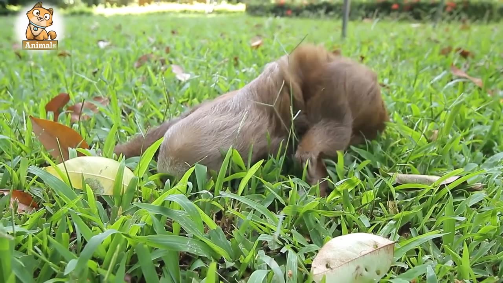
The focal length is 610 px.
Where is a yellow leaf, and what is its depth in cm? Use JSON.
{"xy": [93, 173], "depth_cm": 54.8}
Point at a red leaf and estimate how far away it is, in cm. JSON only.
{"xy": [58, 133], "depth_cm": 61.6}
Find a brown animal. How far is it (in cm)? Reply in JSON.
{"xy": [268, 113], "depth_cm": 61.0}
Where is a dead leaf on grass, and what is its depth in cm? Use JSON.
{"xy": [432, 180], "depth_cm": 58.9}
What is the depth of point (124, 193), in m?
0.543
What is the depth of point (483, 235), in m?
0.515
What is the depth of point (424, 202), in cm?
56.2
